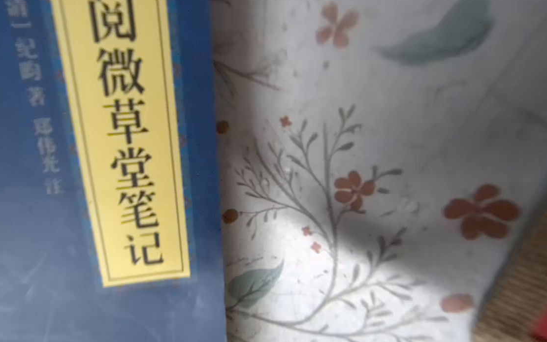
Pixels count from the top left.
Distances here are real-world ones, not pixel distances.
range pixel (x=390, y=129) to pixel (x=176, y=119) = 67 mm
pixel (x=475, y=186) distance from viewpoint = 107 mm
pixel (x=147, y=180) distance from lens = 99 mm
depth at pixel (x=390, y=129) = 112 mm
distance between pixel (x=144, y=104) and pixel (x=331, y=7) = 64 mm
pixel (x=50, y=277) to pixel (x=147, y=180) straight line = 44 mm
